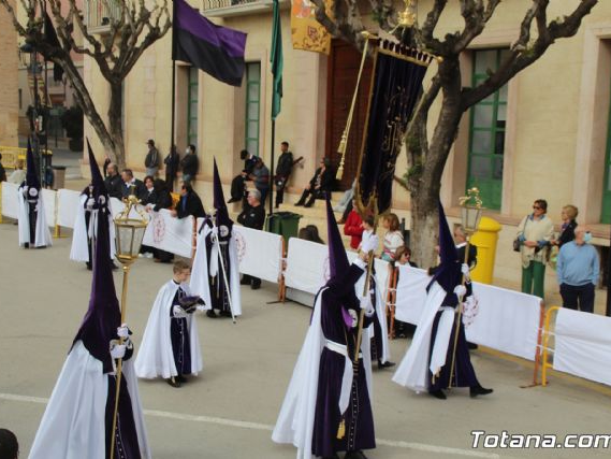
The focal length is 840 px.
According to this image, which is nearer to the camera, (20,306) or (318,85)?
(20,306)

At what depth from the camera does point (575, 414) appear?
897 centimetres

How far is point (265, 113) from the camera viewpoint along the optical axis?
73.1 feet

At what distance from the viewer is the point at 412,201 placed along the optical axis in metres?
13.5

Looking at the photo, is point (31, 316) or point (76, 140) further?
point (76, 140)

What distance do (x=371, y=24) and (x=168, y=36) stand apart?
859cm

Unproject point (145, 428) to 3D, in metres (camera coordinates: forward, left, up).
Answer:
(7.33, 1.40, -1.74)

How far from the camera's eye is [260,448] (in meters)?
7.69

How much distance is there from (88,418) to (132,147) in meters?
22.0

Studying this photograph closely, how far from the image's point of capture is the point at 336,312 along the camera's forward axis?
7.27m

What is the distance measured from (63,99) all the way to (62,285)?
1995 inches

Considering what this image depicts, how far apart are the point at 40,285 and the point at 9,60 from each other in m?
32.9

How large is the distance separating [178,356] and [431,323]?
2.83 m

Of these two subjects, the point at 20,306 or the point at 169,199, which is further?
the point at 169,199

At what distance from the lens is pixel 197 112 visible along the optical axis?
2544 centimetres

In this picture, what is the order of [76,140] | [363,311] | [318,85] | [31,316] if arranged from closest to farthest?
[363,311], [31,316], [318,85], [76,140]

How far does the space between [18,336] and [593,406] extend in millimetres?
7332

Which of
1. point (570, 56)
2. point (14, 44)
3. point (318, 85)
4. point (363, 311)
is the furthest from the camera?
point (14, 44)

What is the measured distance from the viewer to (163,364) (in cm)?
929

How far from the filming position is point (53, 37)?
23.1 m

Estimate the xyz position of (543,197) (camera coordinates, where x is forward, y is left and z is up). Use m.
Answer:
(15.68, -4.44, 0.60)

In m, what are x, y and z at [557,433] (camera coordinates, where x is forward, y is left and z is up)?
(8.37, -2.50, -2.03)

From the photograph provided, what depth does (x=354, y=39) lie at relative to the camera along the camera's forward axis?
514 inches
